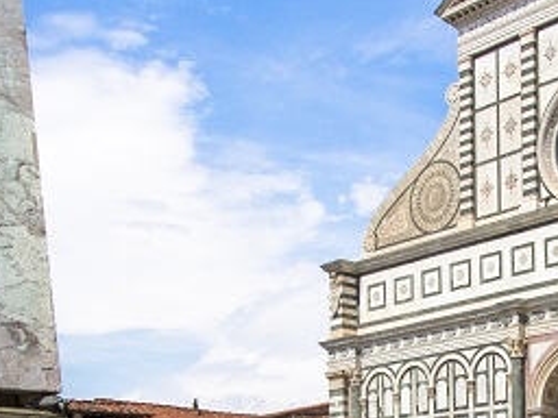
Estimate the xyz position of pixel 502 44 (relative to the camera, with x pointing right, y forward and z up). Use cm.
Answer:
(607, 4327, 447)

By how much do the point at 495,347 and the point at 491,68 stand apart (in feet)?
25.2

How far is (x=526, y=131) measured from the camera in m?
41.6

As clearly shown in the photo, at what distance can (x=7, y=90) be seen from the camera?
14.6 m

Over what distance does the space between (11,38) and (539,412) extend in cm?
2759

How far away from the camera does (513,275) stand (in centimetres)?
4149

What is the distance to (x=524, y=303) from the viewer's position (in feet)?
133

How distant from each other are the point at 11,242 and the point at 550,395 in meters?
28.0

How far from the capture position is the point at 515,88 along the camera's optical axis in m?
42.5

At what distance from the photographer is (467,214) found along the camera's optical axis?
43.4 metres

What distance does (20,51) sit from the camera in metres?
14.9

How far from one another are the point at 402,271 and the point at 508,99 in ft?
20.4

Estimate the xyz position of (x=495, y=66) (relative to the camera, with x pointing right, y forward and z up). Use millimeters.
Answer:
(5910, 43412, 3888)

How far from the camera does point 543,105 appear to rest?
4134 centimetres

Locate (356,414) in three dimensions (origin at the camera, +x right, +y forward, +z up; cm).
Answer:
(227, 4672, -598)

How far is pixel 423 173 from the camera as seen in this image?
45.7 m
